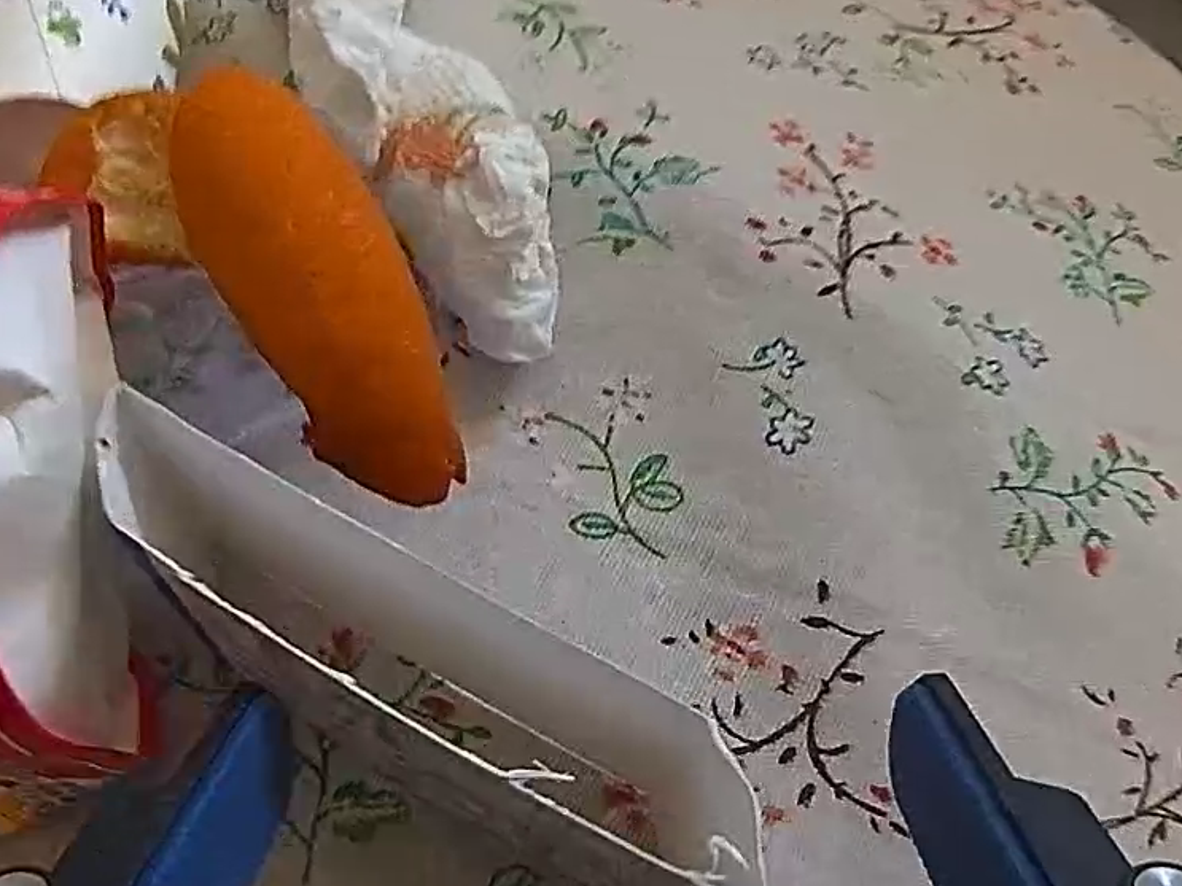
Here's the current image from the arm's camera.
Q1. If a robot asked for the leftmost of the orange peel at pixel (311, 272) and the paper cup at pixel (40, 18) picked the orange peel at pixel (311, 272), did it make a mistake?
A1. yes

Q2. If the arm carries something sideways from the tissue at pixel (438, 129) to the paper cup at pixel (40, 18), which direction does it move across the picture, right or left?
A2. left

